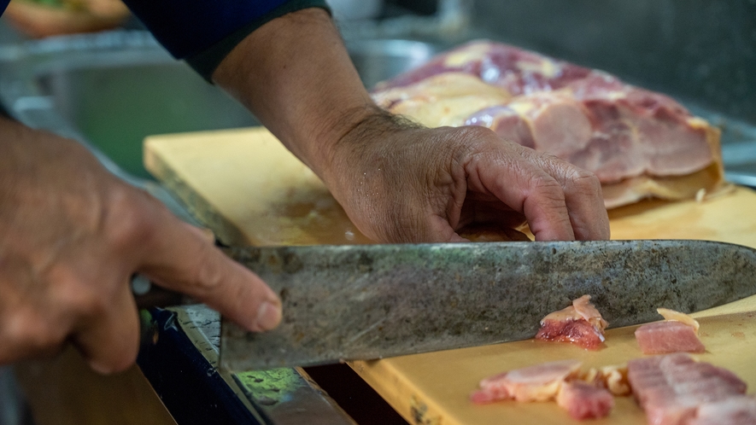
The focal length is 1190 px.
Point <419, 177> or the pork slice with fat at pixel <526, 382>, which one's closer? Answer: I'd say the pork slice with fat at pixel <526, 382>.
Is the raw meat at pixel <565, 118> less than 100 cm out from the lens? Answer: yes
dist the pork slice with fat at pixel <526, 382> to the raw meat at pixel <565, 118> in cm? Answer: It's about 26.3 cm.
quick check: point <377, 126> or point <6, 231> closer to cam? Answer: Point <6, 231> sits closer.
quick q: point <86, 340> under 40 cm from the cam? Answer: no
